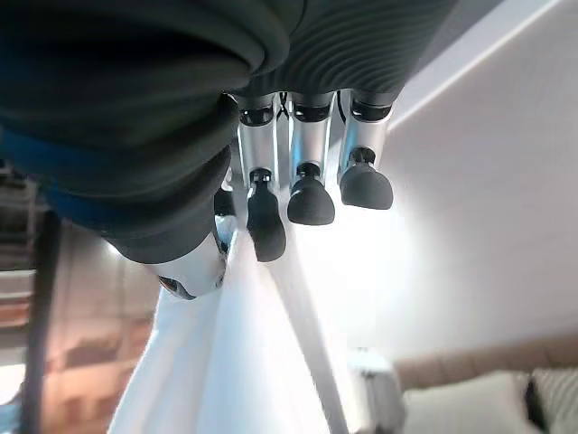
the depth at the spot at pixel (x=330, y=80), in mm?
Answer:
81 millimetres
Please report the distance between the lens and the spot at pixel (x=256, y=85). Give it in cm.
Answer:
9.1 centimetres
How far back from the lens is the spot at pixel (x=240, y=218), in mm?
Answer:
122 millimetres
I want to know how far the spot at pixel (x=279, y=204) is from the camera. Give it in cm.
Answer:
13.7 centimetres
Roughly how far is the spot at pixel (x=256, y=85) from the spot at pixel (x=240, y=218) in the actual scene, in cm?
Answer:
5.2 centimetres
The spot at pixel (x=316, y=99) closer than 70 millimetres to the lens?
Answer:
no
